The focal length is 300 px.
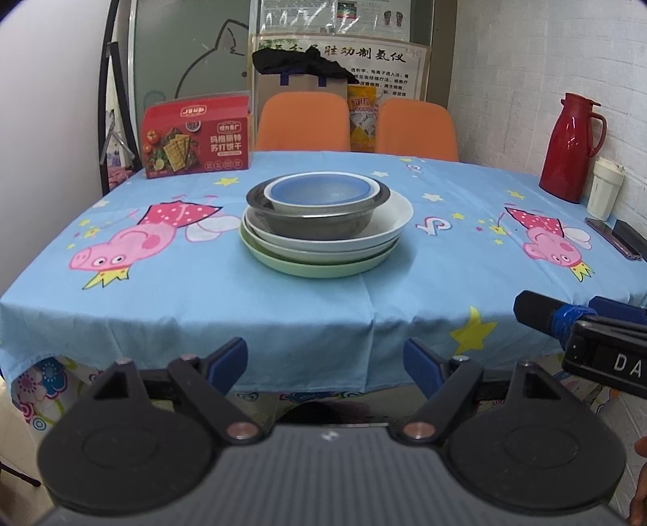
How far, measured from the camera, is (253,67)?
1222 millimetres

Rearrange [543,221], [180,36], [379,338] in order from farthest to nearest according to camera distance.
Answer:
[180,36], [543,221], [379,338]

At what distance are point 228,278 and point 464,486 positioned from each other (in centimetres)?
26.2

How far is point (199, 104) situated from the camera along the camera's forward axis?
49.5 centimetres

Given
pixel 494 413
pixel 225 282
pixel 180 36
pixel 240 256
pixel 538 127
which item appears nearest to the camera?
pixel 494 413

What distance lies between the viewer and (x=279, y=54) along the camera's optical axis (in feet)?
3.736

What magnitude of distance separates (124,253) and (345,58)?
148.3 cm

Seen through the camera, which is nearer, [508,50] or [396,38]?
[508,50]

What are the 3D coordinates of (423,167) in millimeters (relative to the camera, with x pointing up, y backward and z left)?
(233, -647, -210)

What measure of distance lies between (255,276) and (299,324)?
0.073 metres

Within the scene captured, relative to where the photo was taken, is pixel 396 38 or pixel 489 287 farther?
pixel 396 38

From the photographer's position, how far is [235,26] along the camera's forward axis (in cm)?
113.9

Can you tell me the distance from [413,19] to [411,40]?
0.133 meters

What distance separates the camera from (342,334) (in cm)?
23.6

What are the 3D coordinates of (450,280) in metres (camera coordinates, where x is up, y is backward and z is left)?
(-0.012, -0.286, -0.118)

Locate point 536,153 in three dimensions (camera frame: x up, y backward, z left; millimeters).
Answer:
(394, -805, -697)

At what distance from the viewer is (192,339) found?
225 mm

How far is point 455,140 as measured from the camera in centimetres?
112.1

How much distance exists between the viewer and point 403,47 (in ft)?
4.059

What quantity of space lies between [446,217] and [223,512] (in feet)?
1.445

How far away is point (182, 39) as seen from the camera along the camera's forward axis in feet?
3.726

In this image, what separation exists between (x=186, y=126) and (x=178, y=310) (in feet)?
1.415

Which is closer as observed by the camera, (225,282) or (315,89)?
(225,282)
